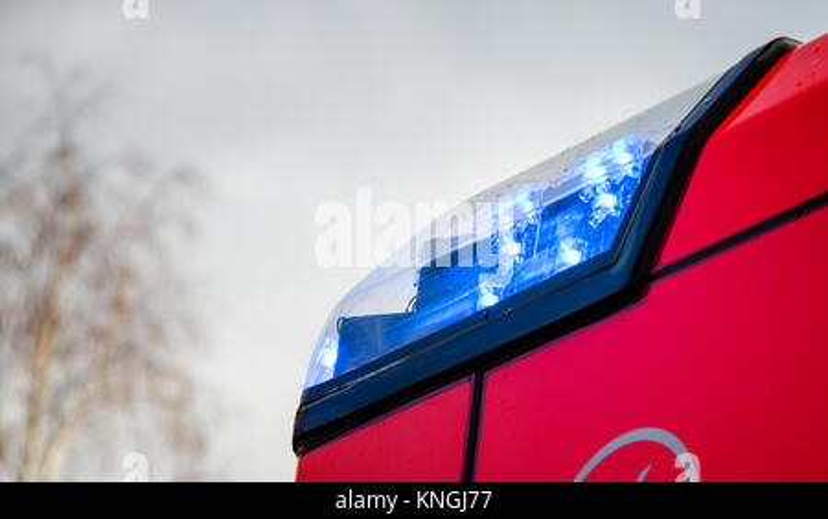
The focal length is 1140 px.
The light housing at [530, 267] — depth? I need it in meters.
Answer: Estimated at 1.225 m.
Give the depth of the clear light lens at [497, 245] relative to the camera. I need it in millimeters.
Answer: 1285 mm or so.
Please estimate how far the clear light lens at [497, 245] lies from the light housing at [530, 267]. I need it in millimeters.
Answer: roughly 72 mm
